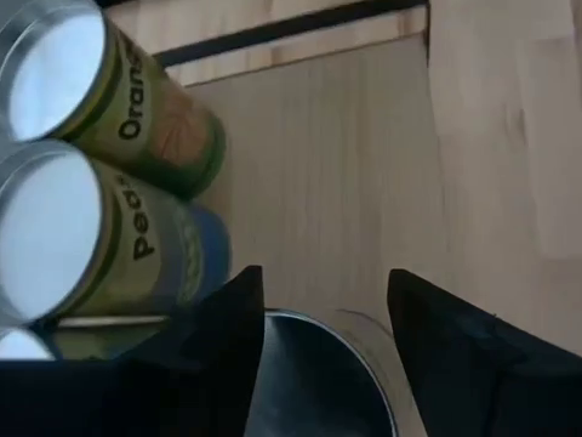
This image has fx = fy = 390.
Checking: how far is the spot at [245, 96] from my camera right now?
A. 0.360 meters
B. 0.235 meters
C. 0.551 meters
Answer:
B
From the camera, how far is the spot at [98, 342]?
A. 0.220 meters
B. 0.066 meters
C. 0.147 meters
D. 0.099 meters
Answer:
C
How far away does the spot at [278, 306] sit from the point where this was shot?
A. 0.204 meters
B. 0.401 meters
Answer:
A
Which has the larger distance to the camera, the spot at [378, 67] or the spot at [158, 243]?
A. the spot at [158, 243]
B. the spot at [378, 67]
Answer:
B
How far from the camera would you say the spot at [234, 210] is?
A. 0.223 meters
B. 0.102 meters
Answer:
A
